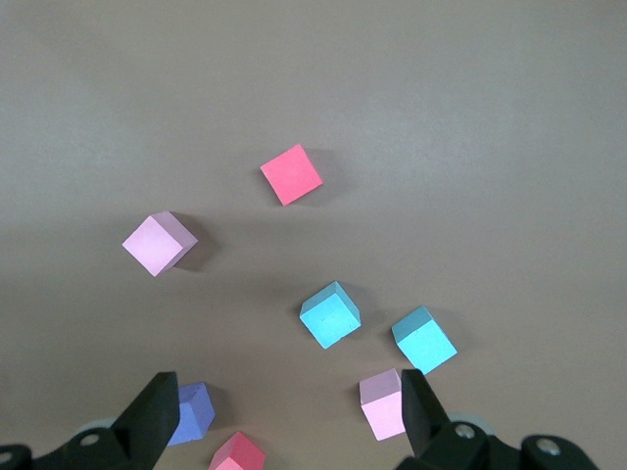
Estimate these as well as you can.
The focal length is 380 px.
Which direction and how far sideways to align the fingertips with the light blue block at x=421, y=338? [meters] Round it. 0.16 m to the right, more or less.
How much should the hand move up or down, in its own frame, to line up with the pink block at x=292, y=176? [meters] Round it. Move 0.10 m up.
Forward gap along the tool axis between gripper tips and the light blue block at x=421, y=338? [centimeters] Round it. 33 cm ahead.
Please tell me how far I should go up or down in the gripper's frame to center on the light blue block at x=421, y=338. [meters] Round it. You'd move 0.12 m down.
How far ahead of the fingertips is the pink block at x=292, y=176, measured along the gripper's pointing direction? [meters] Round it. Approximately 0.34 m.
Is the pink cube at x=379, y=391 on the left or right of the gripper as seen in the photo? I'd say right.
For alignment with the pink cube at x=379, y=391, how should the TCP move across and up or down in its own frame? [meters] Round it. You'd move 0.11 m to the right and 0.20 m down.
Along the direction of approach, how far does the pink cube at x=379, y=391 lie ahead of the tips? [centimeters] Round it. Around 35 cm to go.
